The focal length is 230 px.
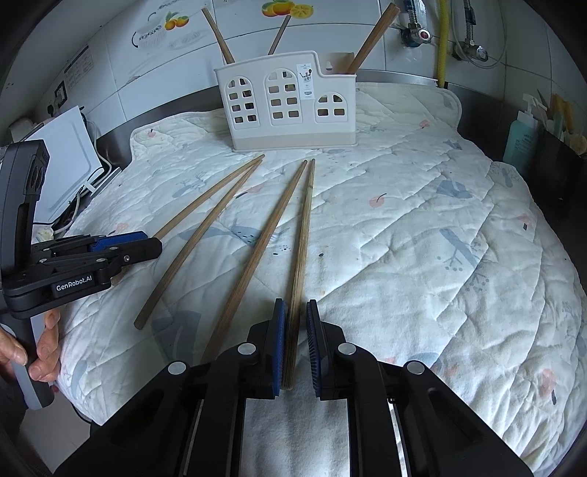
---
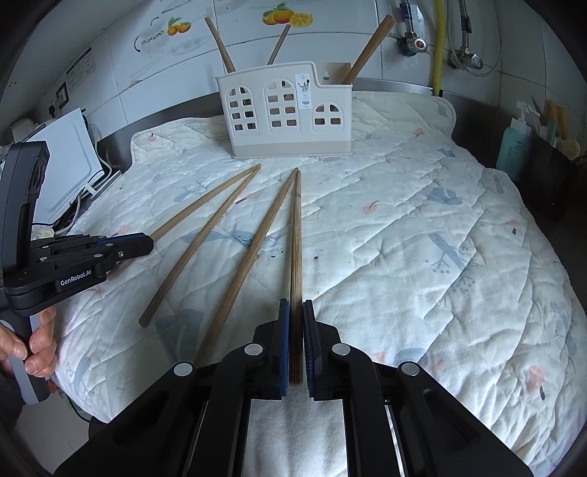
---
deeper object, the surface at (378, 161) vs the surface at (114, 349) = the surface at (378, 161)
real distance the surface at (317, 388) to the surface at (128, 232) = 0.276 m
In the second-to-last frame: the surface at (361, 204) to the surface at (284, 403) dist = 0.164 m
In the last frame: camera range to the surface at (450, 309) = 0.120 m
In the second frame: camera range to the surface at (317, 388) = 0.065 m
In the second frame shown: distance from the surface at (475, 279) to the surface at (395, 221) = 0.089 m
